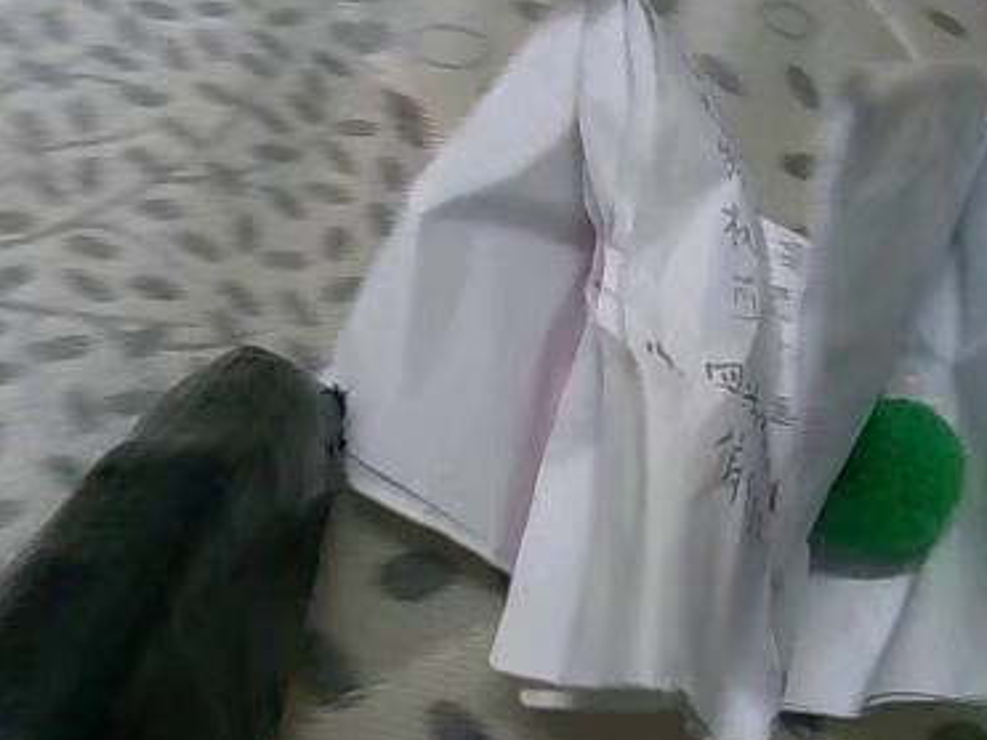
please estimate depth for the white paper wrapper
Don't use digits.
ten centimetres
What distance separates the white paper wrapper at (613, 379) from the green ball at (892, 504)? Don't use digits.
three centimetres
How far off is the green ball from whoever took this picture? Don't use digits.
eleven centimetres
